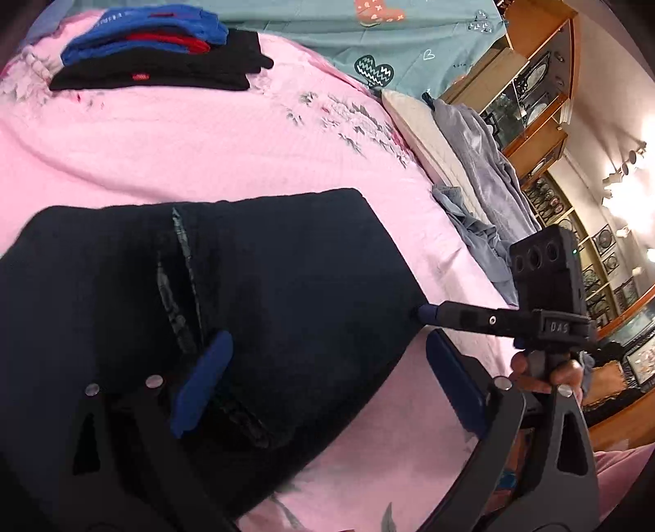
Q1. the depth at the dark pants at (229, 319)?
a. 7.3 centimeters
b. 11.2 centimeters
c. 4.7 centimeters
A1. b.

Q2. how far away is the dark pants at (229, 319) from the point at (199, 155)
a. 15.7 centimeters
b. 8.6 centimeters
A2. a.

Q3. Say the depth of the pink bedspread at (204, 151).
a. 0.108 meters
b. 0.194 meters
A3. b.

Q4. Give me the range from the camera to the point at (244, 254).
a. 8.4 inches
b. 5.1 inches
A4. b.

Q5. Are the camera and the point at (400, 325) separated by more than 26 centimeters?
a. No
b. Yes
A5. a.

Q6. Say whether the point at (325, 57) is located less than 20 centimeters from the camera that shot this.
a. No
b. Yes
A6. a.

